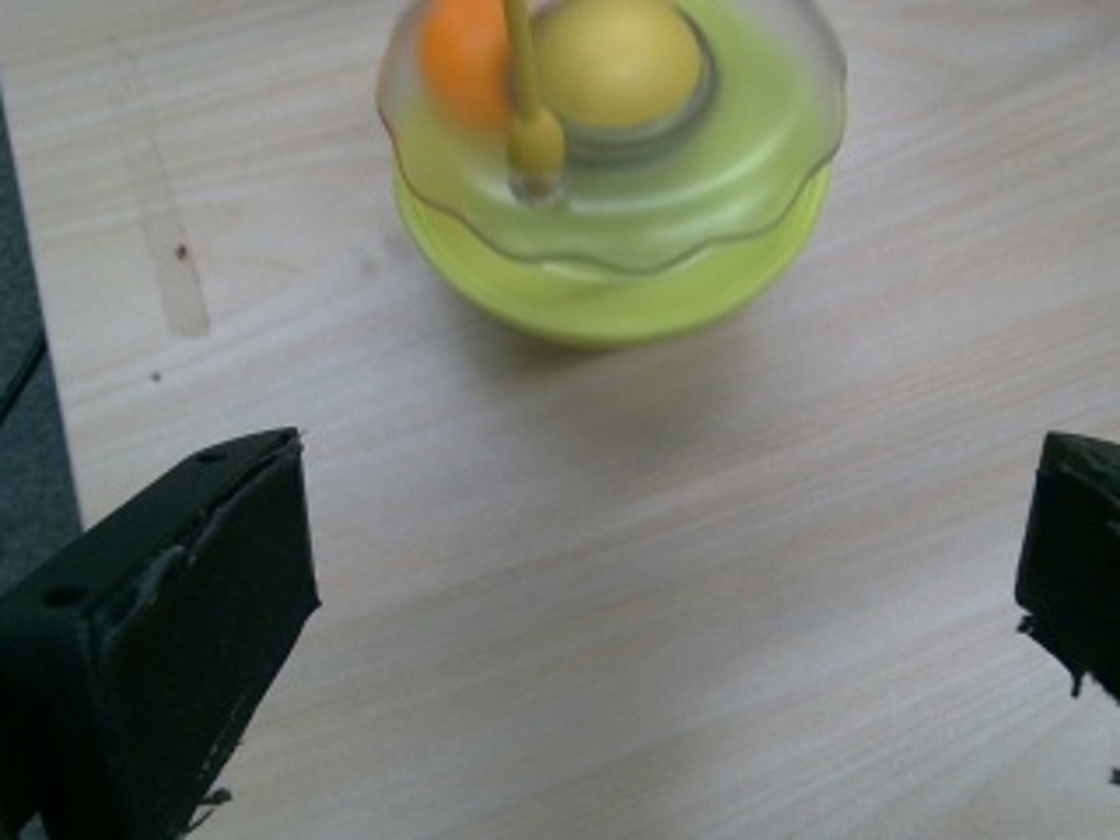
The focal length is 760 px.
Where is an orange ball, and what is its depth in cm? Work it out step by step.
Position in the image: (449, 57)
Opposite edges: (421, 64), (509, 64)
Size in pixels = 509 - 421 = 88 px
True size ≈ 1.6 cm
Distance from the camera = focal length × true size / size in pixels = 760 × 1.6 / 88 = 13.8 cm
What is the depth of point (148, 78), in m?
0.200
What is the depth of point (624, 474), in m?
0.175
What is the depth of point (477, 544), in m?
0.170
